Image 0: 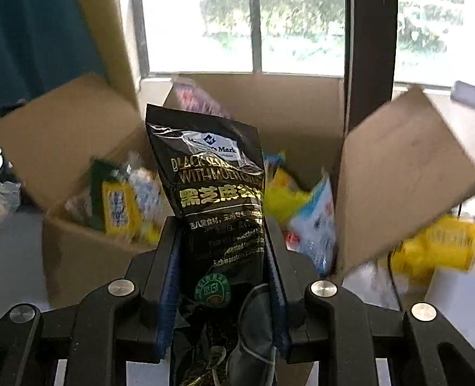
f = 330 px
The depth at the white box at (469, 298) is 24 cm.
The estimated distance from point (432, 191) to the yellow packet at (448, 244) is 16 cm.
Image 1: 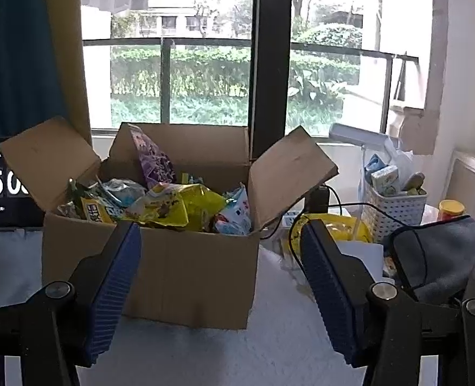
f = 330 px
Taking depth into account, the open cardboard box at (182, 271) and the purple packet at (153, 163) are 22 cm apart.
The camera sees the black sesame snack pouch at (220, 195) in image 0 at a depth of 11 cm.
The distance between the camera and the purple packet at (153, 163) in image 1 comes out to 53 cm.
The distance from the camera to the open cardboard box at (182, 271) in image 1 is 38 cm.
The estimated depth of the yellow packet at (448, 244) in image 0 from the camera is 32 cm.
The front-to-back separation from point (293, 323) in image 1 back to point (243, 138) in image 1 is 22 cm.
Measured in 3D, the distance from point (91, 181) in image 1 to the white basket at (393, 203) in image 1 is 50 cm.
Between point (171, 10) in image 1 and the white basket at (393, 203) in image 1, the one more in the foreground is the white basket at (393, 203) in image 1.
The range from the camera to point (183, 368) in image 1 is 34 cm.
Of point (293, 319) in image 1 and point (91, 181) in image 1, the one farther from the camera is point (91, 181) in image 1.
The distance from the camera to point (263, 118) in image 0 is 44 cm.
